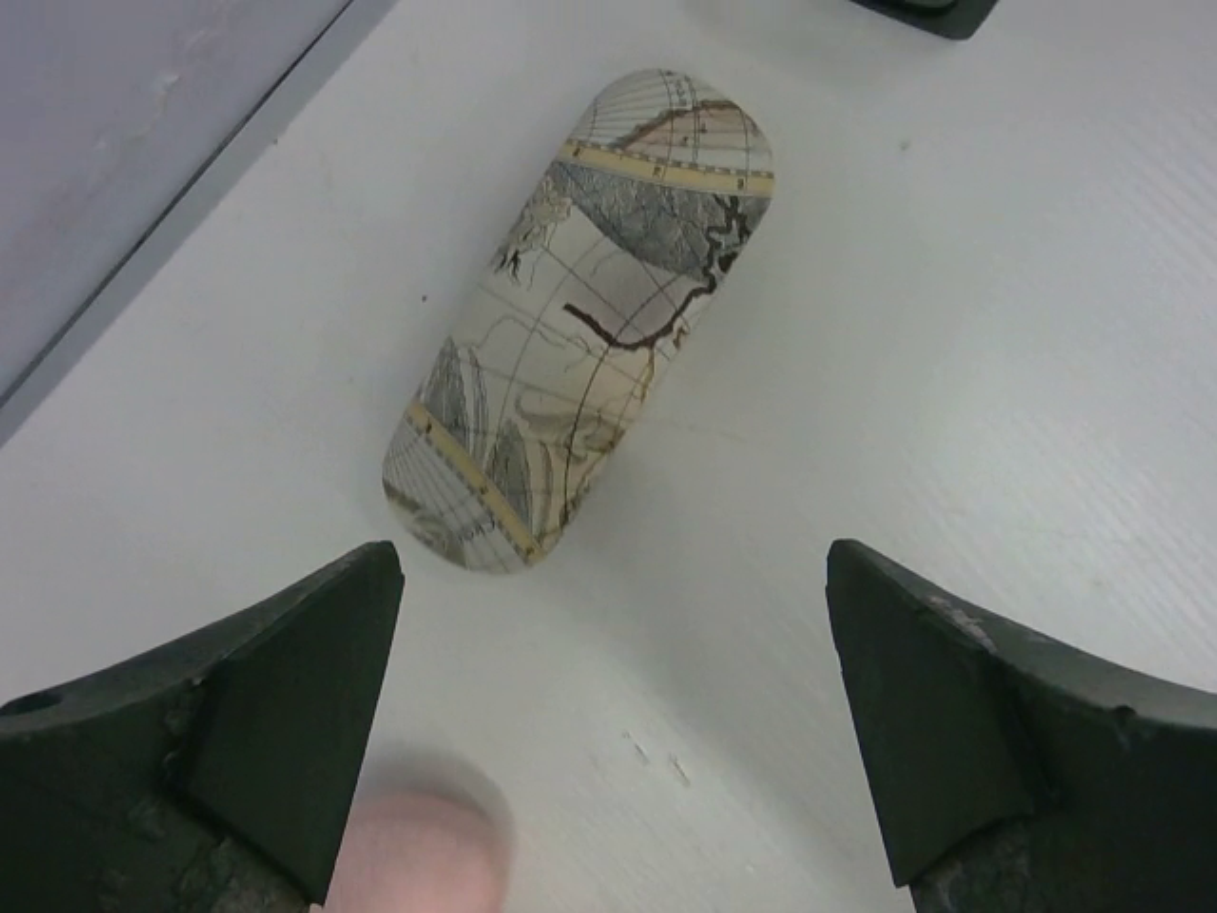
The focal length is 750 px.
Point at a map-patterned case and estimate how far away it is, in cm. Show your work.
Position in the image: (628, 238)
Edges: (434, 548), (717, 93)
Apparent size = √((717 - 434)² + (548 - 93)²) = 536 px
Real size ≈ 15.4 cm
Distance = focal length × real size / apparent size = 750 × 15.4 / 536 = 21.5 cm
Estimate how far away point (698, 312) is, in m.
0.212
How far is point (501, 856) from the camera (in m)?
0.250
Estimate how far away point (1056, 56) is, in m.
0.218
